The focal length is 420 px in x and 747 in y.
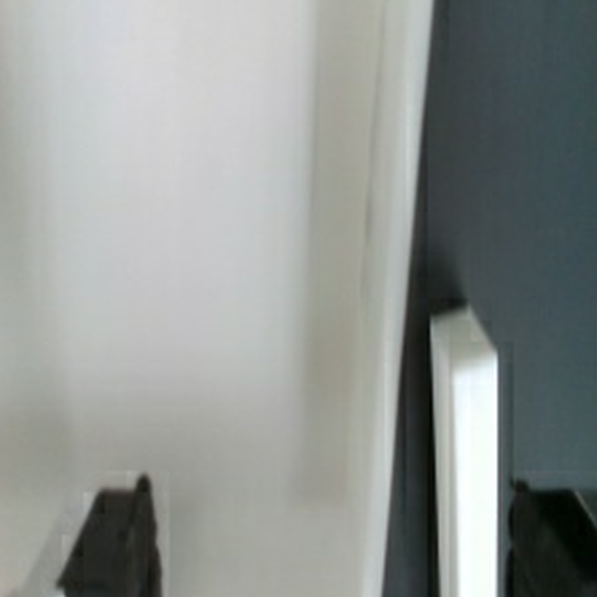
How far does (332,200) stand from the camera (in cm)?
20.1

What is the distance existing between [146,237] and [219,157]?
41 millimetres

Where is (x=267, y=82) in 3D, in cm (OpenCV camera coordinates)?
(-1.4, -5.4, 18.8)

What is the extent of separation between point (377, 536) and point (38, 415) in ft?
0.606

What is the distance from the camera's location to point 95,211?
19.7cm

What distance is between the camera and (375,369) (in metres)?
0.223

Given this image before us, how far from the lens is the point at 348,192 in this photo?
0.201 metres

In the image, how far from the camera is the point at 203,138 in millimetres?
192

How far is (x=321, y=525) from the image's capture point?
0.793ft

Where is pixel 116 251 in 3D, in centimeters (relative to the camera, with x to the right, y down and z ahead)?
(-8.6, -1.3, 20.2)

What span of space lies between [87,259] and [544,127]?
21.9 centimetres

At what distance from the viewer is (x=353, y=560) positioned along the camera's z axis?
248 millimetres

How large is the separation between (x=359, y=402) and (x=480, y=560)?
7.4cm

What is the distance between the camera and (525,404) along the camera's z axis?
23.1cm

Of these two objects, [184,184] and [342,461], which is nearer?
[184,184]

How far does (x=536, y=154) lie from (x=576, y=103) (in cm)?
2.2

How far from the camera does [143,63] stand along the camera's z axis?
184 mm

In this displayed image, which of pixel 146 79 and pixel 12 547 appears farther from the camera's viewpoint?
pixel 12 547

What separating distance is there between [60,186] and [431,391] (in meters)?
0.190

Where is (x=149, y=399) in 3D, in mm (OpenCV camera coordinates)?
(-77, 29, 219)
